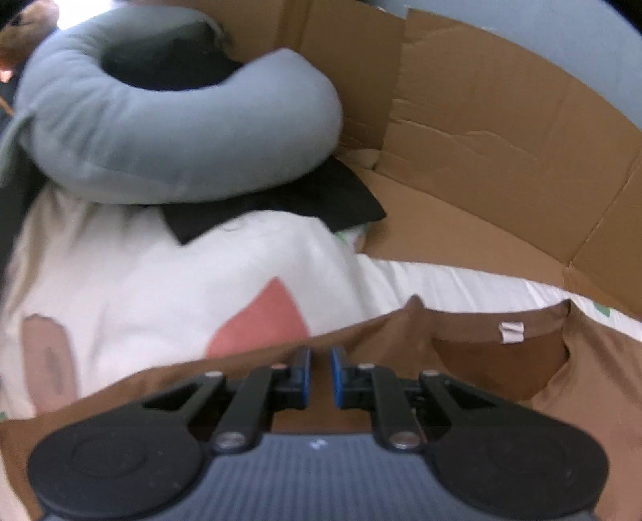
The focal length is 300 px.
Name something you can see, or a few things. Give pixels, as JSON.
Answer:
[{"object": "grey ring cushion", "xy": [160, 128]}]

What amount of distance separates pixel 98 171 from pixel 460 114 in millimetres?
329

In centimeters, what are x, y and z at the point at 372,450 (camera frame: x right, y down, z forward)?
(1.1, 3.7, 5.5)

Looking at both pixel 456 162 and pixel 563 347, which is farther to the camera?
pixel 456 162

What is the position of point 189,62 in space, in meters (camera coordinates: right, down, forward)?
(-0.112, -0.188, 0.188)

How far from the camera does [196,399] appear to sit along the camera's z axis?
7.4cm

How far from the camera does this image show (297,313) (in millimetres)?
177

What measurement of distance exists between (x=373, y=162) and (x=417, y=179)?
0.201ft

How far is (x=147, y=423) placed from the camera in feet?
0.189

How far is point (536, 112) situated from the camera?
206 millimetres

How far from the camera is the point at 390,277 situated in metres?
0.234

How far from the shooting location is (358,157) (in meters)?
0.367

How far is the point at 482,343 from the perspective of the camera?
0.207 m

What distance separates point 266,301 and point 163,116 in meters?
0.128

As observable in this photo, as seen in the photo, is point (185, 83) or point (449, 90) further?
point (449, 90)

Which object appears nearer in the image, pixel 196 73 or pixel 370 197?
pixel 196 73

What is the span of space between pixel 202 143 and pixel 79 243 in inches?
5.13

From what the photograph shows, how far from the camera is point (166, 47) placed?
17.8 cm
